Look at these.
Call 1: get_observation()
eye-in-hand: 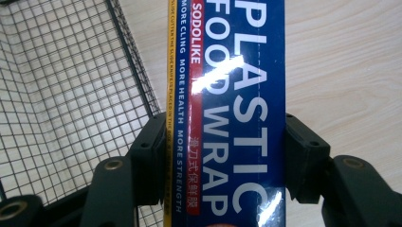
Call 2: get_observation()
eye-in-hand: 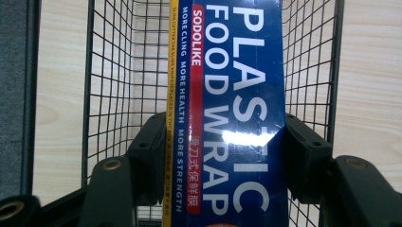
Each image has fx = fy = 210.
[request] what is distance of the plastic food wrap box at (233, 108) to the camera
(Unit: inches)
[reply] 3.2 inches
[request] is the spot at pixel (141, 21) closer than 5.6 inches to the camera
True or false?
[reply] false
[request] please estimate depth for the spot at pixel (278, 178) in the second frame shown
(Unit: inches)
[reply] 3.1 inches
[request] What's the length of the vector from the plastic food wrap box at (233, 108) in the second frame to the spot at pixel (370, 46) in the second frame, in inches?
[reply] 8.1 inches
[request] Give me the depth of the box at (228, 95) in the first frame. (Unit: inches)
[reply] 3.3 inches
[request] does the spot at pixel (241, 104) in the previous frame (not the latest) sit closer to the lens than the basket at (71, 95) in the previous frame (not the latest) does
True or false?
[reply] true
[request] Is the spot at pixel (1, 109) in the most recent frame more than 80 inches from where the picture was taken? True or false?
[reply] false
